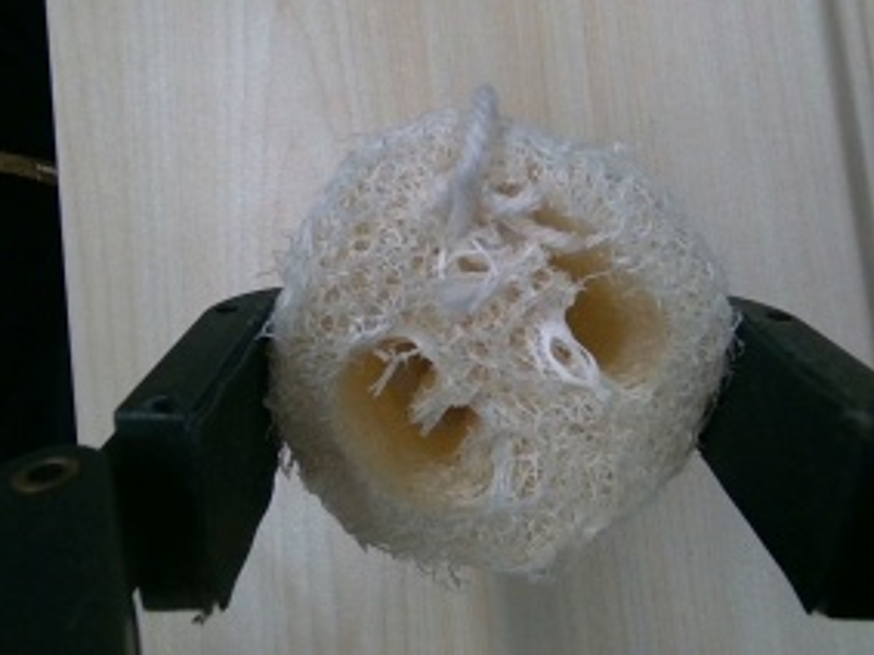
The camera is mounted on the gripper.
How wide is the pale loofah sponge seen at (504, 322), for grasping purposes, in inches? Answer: about 2.3 in
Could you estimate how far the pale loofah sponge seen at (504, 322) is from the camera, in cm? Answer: about 7.9 cm
